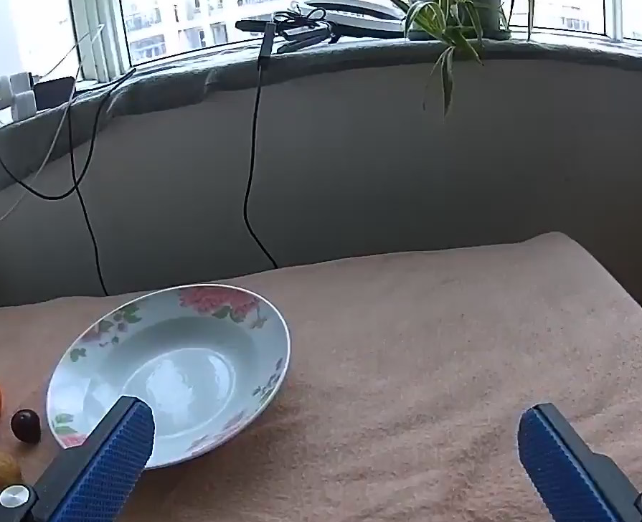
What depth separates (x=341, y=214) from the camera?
0.547 metres

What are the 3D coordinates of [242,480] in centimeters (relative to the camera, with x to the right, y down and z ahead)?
(-4.5, 12.4, 22.5)

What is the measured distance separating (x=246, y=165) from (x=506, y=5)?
39.4 cm

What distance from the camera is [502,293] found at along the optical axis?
34.6 centimetres

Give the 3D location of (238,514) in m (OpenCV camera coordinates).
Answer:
(-0.045, 0.134, 0.205)

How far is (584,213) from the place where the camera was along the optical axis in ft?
1.864

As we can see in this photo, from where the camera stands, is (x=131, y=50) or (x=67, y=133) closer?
(x=67, y=133)

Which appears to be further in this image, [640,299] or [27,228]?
[640,299]

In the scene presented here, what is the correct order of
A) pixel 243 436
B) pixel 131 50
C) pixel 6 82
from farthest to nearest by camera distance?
pixel 131 50 > pixel 6 82 > pixel 243 436

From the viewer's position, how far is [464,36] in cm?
36.4

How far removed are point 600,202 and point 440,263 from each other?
35.8 cm

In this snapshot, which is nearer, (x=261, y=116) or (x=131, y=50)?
(x=261, y=116)

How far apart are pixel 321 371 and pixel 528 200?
1.354 feet

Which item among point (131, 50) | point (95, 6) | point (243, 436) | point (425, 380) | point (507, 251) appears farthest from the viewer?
point (131, 50)

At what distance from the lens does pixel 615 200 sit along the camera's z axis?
1.836ft

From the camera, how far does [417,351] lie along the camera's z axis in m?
0.304

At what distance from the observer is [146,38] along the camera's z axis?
1.145m

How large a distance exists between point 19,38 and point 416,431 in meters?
1.061

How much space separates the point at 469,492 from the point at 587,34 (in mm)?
1510

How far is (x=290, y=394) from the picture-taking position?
0.283 m

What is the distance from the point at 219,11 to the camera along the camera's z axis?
3.726 feet

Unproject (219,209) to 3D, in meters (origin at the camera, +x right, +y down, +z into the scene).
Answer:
(-0.125, -0.064, 0.535)

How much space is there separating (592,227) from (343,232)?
38.6cm
